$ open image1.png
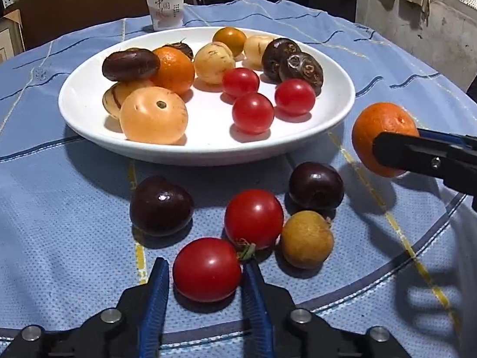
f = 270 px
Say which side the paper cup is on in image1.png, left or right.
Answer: Left
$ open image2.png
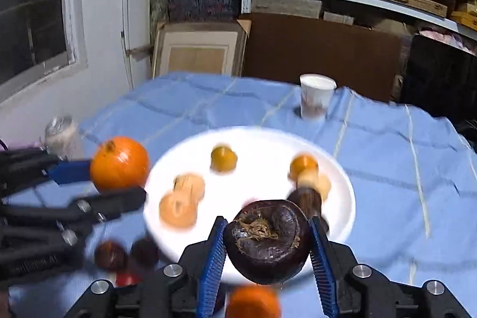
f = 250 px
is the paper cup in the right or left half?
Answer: Right
